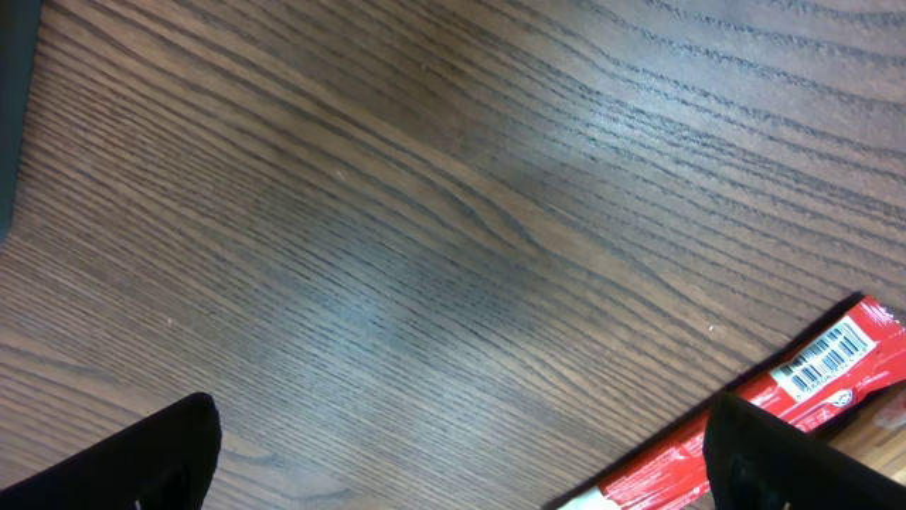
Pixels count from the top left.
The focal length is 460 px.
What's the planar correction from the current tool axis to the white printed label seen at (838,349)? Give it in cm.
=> right by 13.9 cm, then down by 3.0 cm
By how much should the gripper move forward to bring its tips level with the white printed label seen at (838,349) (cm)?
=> 6.2 cm
